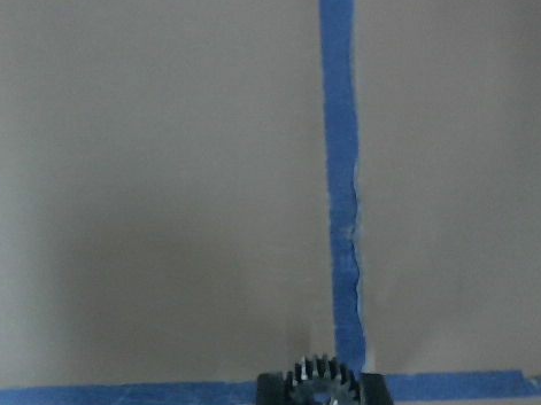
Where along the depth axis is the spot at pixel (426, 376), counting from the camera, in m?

0.173

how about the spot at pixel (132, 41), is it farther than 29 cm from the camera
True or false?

false

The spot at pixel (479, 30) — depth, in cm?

15.5

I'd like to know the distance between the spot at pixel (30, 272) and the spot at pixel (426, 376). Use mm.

135

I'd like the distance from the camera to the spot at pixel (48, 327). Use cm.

17.9

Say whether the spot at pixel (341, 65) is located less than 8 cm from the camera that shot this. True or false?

false

